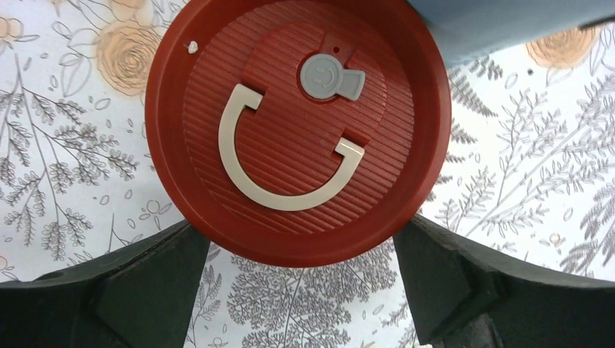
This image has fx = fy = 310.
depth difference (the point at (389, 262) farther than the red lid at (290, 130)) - 81 mm
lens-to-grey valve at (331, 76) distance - 109 mm
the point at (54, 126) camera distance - 178 mm
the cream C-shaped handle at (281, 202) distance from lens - 113 mm
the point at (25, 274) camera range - 194 mm
